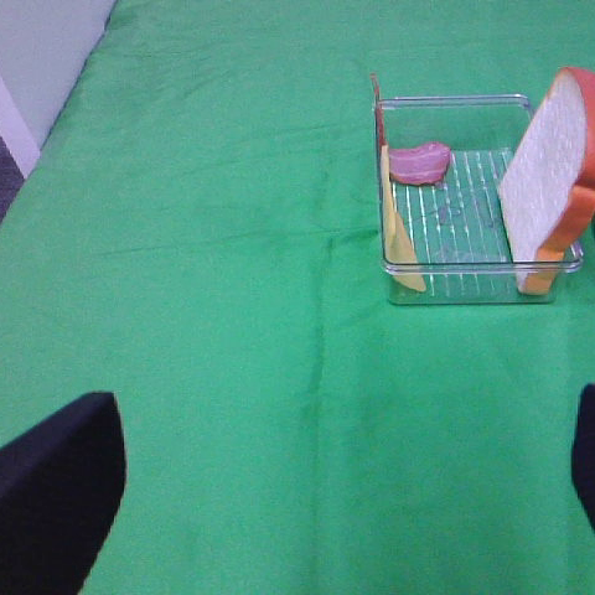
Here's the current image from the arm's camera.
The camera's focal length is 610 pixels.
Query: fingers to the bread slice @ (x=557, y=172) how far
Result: Close to 32.3 cm.
